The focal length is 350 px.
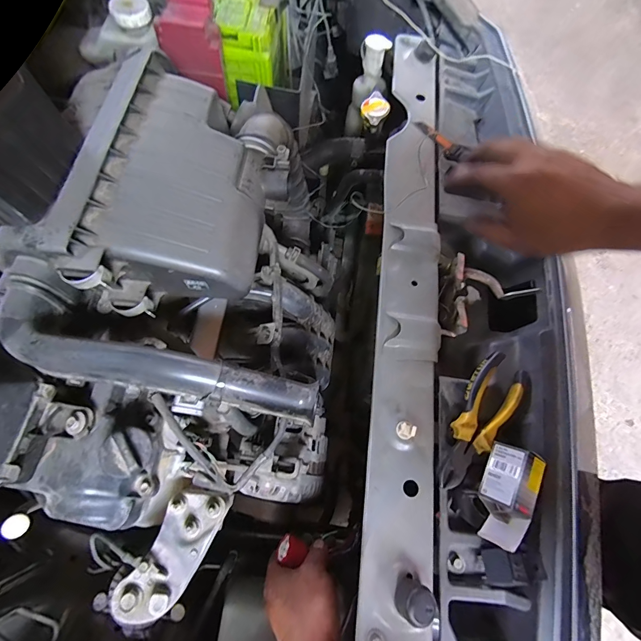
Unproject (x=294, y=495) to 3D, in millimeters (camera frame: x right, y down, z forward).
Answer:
(-34, 229, 464)

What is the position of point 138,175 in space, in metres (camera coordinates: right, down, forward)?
(-0.175, -0.139, 0.341)

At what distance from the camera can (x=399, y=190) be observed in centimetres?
48.9

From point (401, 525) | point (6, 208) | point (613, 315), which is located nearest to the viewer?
point (6, 208)

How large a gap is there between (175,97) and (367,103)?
291mm

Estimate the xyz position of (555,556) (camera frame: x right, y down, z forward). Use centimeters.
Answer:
(22.0, 22.1, 33.2)

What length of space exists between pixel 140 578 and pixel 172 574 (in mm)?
33

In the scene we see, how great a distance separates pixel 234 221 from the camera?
365mm

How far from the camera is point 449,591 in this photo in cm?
33.3

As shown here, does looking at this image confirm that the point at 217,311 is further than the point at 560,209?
Yes

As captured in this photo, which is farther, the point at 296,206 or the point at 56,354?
the point at 296,206

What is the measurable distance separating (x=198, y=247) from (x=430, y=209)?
30.8 cm

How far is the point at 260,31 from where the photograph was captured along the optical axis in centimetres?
49.2

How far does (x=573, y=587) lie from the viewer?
1.069 ft

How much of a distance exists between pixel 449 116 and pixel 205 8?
0.38 m

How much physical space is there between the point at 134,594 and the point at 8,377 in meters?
0.27

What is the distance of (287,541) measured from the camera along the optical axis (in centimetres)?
42.7

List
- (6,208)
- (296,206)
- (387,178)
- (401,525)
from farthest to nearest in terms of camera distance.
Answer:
1. (296,206)
2. (387,178)
3. (401,525)
4. (6,208)

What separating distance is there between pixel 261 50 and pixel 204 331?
15.93 inches

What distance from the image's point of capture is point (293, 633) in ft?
1.10

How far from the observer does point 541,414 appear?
0.38 meters

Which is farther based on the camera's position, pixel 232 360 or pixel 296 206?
pixel 296 206

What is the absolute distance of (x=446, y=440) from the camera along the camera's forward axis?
1.247 feet
